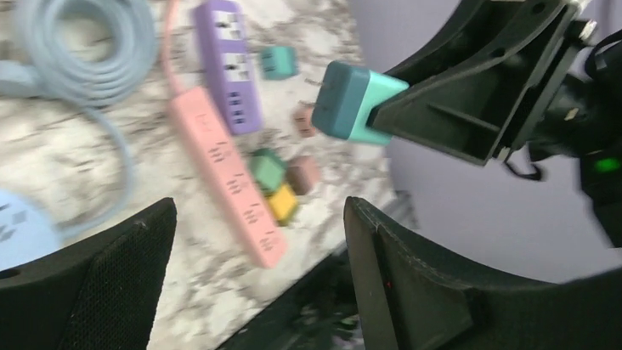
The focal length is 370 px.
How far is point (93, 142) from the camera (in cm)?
33.4
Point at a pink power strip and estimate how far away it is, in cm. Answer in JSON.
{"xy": [193, 112], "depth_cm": 38.5}
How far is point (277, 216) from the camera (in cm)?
47.1
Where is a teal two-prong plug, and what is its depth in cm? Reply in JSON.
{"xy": [355, 88], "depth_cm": 19.9}
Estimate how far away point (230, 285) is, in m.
0.43
